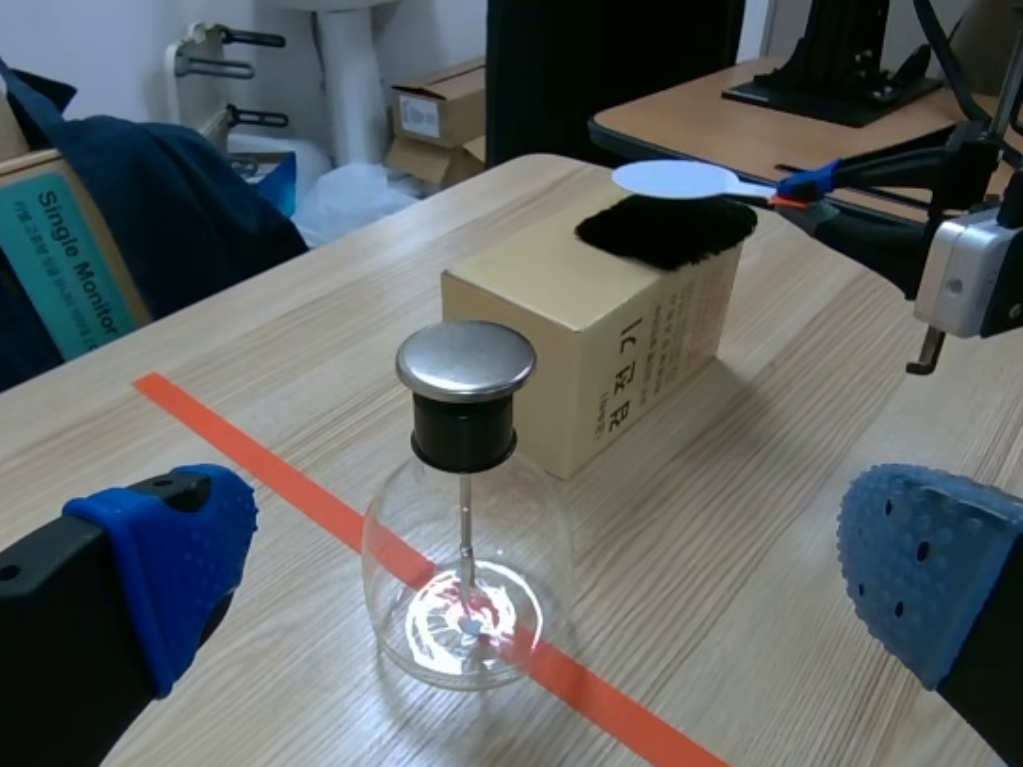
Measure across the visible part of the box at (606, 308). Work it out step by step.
Actual size ≈ 13.2 cm
Endpoints: (552, 215), (659, 400)
Apparent size = sqrt((659 - 552)^2 + (400 - 215)^2) = 214 px
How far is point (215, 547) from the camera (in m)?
0.101
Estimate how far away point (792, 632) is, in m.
0.354
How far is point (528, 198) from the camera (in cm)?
72.3
